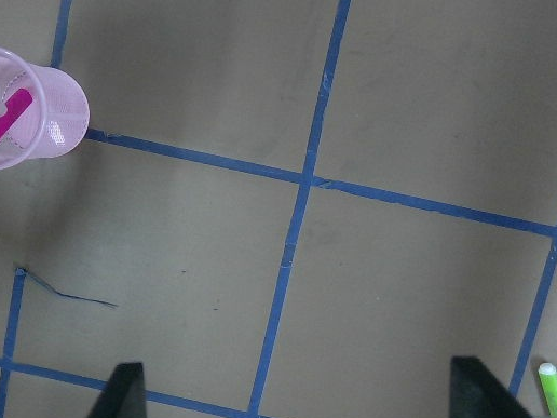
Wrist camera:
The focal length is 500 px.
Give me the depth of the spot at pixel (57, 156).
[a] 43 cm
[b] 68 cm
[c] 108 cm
a

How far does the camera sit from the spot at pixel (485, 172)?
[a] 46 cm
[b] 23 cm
a

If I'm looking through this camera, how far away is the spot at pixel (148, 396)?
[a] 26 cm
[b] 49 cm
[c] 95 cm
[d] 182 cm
b

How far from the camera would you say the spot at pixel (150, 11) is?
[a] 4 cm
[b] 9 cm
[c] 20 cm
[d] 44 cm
d

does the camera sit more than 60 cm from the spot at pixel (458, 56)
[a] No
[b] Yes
a

